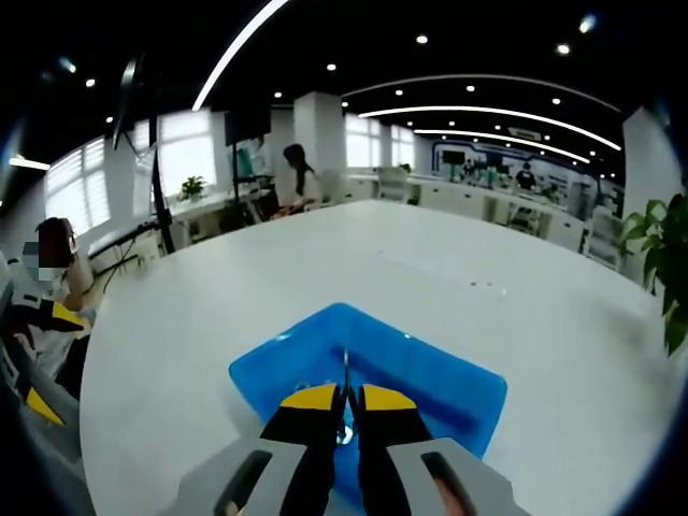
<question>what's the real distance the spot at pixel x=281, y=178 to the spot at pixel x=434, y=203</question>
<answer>Around 1.81 meters.</answer>
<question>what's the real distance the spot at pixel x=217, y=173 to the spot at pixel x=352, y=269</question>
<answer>Around 4.57 meters.</answer>
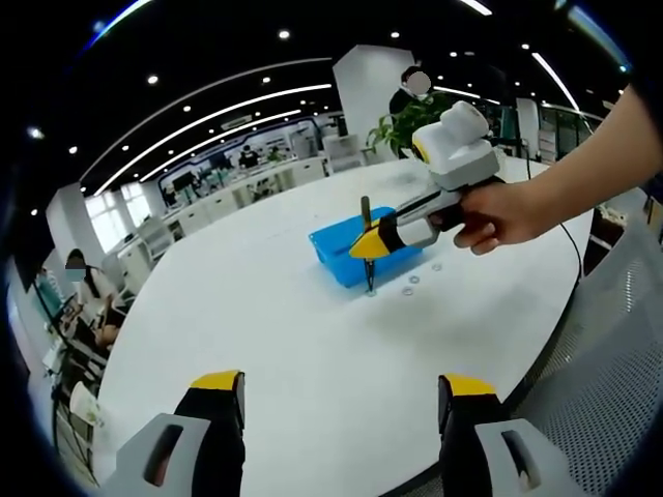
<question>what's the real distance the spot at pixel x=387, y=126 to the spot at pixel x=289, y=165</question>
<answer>Around 2.25 meters.</answer>
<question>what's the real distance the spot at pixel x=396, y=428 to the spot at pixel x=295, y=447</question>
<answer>Around 0.09 meters.</answer>
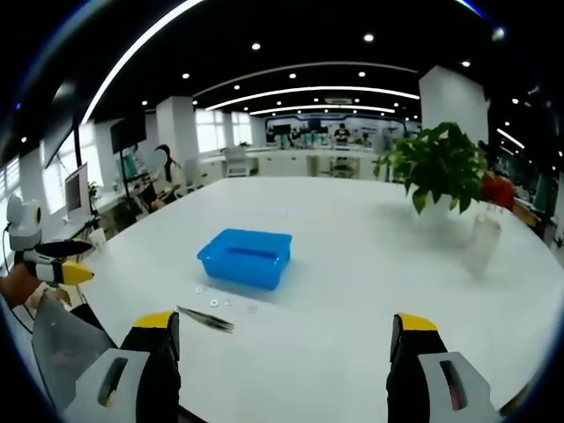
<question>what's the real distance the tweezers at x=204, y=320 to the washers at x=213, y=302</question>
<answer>Around 0.04 meters.</answer>
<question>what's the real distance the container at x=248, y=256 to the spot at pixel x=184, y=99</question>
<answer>Around 4.83 meters.</answer>
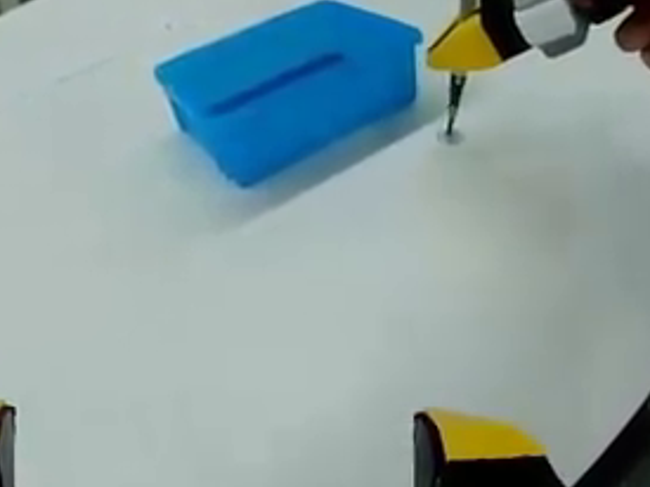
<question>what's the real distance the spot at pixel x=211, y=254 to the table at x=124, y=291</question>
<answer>Around 0.05 meters.</answer>
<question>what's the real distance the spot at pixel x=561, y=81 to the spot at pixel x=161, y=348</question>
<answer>Around 0.35 meters.</answer>
